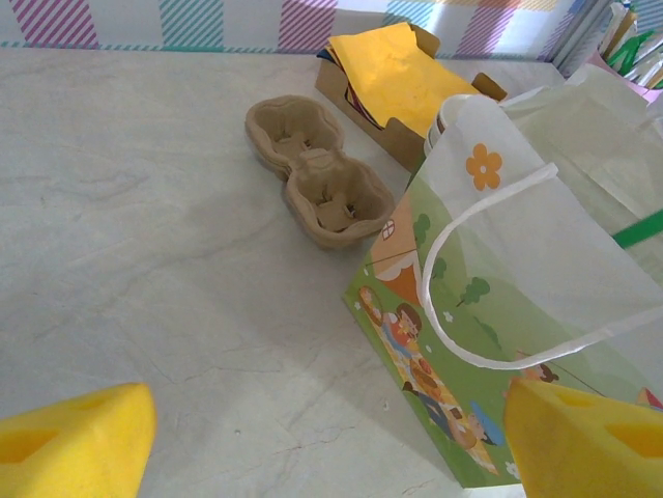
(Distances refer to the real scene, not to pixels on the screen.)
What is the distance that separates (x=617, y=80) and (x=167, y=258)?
1.315 ft

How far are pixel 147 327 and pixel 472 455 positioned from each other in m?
0.303

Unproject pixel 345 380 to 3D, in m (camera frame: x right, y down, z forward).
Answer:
(0.019, 0.123, 0.386)

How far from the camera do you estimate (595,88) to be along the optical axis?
0.269 metres

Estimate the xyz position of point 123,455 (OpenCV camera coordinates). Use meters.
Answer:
(-0.040, 0.041, 0.081)

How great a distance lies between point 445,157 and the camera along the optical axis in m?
0.244

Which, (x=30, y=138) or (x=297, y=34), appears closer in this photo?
(x=30, y=138)

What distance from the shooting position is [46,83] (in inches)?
19.80

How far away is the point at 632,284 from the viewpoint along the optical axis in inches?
6.66

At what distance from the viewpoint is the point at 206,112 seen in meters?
0.535

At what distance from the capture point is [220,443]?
1.100 feet

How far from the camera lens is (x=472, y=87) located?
64.0 centimetres

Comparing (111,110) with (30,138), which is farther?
(111,110)

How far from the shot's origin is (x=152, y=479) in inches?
12.28

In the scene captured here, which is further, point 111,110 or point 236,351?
point 111,110

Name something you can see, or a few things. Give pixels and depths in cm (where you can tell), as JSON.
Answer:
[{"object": "bag", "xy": [487, 342], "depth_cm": 26.1}, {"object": "lidless cup", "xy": [440, 119]}]

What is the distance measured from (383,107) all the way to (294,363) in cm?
37.1

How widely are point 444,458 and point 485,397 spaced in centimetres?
11.5
